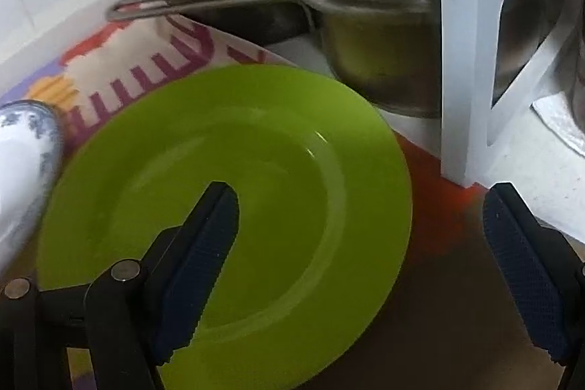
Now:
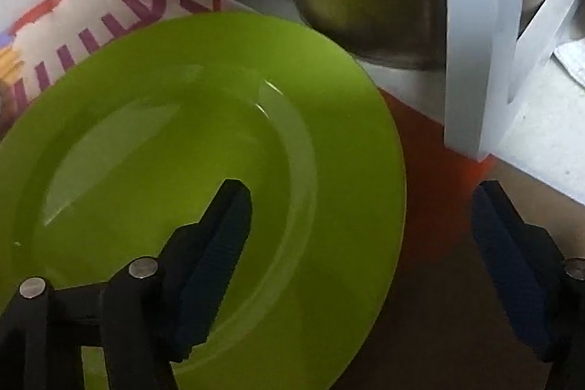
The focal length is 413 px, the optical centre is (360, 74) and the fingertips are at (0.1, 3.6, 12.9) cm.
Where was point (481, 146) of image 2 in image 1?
[466, 177]
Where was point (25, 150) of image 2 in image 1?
[93, 171]
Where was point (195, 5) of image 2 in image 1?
[241, 56]
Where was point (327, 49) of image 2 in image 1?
[356, 102]
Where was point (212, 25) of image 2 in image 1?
[259, 75]
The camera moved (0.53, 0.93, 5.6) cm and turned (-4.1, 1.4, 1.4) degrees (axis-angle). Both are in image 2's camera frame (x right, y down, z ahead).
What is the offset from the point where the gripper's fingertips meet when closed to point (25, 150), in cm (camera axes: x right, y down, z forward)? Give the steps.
Match in image 1: (93, 171)
Lens distortion: too large to triangulate
Estimated depth ≈ 16.3 cm
Right of the camera ≈ -17.8 cm
Down from the camera ≈ 4.0 cm
Offset = (right, down, depth) − fingertips = (-17.8, 4.0, 16.3) − (0.1, 3.6, 12.9) = (-17.9, 0.4, 3.4) cm
Would closing now pinch that exact spot? no
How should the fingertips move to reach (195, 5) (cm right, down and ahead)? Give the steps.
Match in image 1: (241, 56)
Lens distortion: too large to triangulate
Estimated depth ≈ 23.8 cm
Right of the camera ≈ -10.2 cm
Down from the camera ≈ -4.3 cm
Offset = (right, down, depth) − fingertips = (-10.2, -4.3, 23.8) − (0.1, 3.6, 12.9) = (-10.3, -7.9, 10.9) cm
Would closing now pinch that exact spot? no
